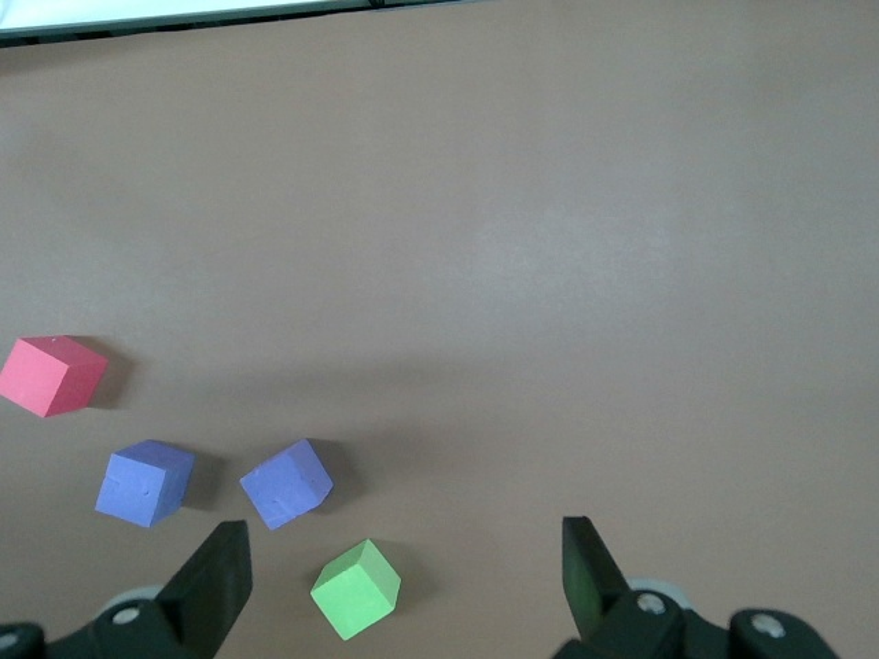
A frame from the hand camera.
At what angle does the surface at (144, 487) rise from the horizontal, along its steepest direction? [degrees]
1

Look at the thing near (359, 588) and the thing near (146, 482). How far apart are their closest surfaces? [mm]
167

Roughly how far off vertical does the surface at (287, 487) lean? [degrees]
88

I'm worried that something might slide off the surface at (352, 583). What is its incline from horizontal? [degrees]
2

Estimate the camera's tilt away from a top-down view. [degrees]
4

